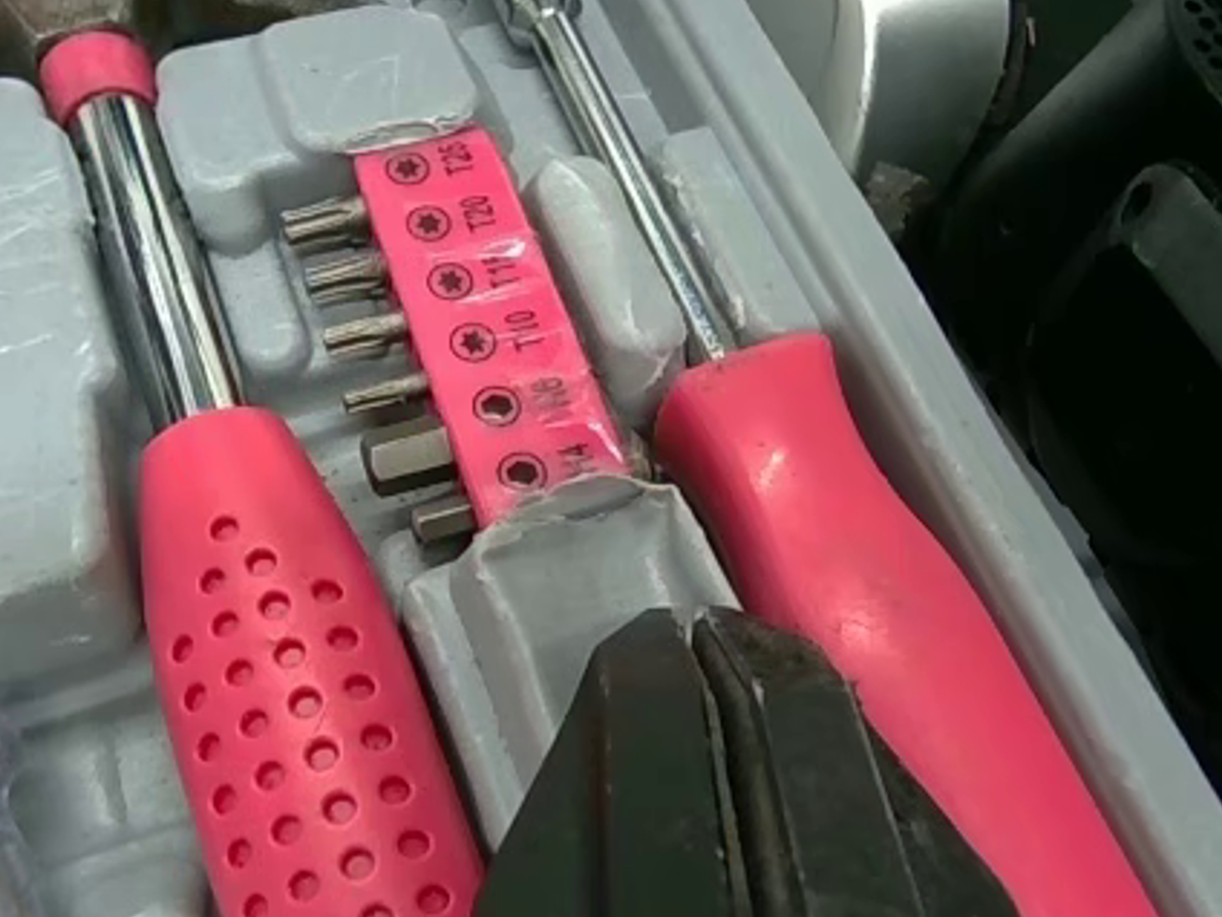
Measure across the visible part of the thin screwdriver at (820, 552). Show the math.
Actual size ≈ 1.8 cm
Opposite edges: (741, 600), (902, 504)
Apparent size = √((902 − 741)² + (600 − 504)²) = 187 px
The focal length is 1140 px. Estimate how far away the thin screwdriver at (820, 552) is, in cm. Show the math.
Depth = focal length × actual size / apparent size = 1140 × 1.8 / 187 = 11.0 cm
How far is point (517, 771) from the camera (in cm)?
9.8
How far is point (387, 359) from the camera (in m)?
0.121
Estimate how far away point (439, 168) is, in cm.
12.0
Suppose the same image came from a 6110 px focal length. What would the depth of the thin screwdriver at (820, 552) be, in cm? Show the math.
Depth = focal length × actual size / apparent size = 6110 × 1.8 / 187 = 58.8 cm
